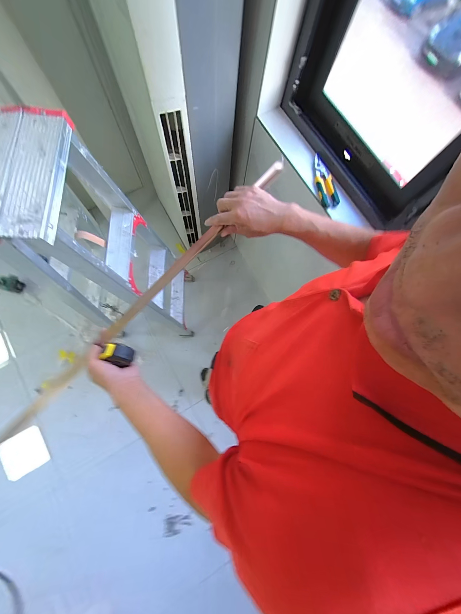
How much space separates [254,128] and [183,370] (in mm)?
1297

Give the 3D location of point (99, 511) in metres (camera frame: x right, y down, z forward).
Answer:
(-0.721, 1.126, 1.287)

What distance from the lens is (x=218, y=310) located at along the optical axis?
1.829 metres

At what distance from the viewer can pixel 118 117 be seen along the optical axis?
4.009 feet

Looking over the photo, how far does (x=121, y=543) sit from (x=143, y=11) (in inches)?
85.41

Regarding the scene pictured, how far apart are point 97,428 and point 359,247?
158.9cm

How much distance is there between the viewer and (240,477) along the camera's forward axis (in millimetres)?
195

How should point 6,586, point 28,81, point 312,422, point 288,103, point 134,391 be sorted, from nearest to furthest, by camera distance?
1. point 312,422
2. point 134,391
3. point 288,103
4. point 28,81
5. point 6,586

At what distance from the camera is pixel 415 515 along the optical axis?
0.117 meters

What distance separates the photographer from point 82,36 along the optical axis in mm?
897

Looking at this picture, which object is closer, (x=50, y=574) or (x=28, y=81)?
(x=28, y=81)

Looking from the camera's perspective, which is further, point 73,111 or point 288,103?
point 73,111

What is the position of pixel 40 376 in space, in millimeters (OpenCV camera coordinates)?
(-1137, 418, 1400)

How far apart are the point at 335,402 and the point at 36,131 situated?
2.355 ft

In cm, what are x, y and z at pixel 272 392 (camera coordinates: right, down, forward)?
(3.8, 7.8, 21.4)

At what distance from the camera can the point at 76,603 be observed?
1208 millimetres

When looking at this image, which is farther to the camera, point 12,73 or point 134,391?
point 12,73

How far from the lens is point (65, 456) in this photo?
1315 mm

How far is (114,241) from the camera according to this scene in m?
0.745

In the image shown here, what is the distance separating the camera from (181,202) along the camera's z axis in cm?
114.1

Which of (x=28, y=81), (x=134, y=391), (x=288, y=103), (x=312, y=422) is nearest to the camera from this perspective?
(x=312, y=422)

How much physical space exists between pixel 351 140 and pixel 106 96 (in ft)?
3.818

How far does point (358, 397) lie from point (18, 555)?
6.590 feet
